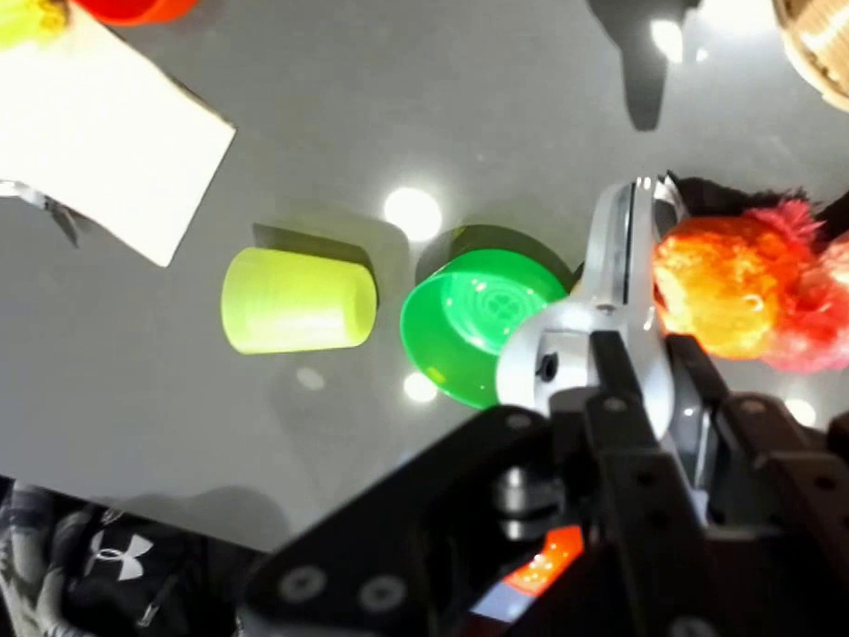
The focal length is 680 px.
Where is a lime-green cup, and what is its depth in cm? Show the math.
Pixel: (298, 298)
Endpoints: (221, 301), (376, 301)
Apparent size = 376 - 221 = 155 px
True size ≈ 10.0 cm
Depth = focal length · true size / apparent size = 680 · 10.0 / 155 = 43.9 cm
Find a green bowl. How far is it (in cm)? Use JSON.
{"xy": [449, 349], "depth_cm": 49.2}
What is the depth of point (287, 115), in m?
0.428
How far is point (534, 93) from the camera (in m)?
0.378
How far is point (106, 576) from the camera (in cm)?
88.0
